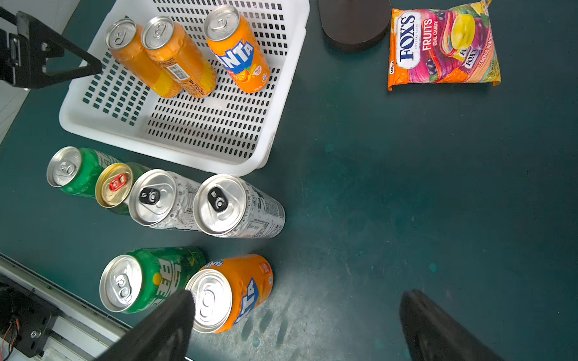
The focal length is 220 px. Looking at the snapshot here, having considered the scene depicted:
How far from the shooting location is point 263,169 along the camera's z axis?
369 millimetres

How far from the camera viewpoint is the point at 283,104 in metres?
0.272

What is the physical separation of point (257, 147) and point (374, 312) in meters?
0.252

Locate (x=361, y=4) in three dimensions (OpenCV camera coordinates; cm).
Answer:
(13.1, -29.6, 39.0)

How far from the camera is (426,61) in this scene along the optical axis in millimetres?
329

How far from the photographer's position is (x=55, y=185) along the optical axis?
0.296m

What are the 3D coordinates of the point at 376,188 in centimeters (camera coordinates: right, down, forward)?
(13.3, 1.1, 32.5)

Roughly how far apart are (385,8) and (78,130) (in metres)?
0.530

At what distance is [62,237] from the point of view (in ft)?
1.370

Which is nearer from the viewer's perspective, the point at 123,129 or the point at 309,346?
the point at 309,346

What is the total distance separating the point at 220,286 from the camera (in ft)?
0.711

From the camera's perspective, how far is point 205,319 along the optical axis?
0.698 ft

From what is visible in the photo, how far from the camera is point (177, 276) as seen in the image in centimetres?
27.8

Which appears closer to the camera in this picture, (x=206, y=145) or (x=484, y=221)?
(x=484, y=221)

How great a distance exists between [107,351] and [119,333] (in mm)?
390

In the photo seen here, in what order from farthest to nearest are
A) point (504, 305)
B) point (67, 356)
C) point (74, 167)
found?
point (67, 356) → point (74, 167) → point (504, 305)

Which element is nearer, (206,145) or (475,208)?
(475,208)

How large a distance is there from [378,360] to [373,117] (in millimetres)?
320

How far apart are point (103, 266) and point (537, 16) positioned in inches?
32.56

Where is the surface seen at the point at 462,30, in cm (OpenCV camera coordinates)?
(26.0, -21.0, 31.9)

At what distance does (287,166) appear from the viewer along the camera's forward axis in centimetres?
36.2

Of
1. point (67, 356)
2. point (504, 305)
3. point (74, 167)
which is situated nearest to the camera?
point (504, 305)

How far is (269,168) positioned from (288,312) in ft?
0.671
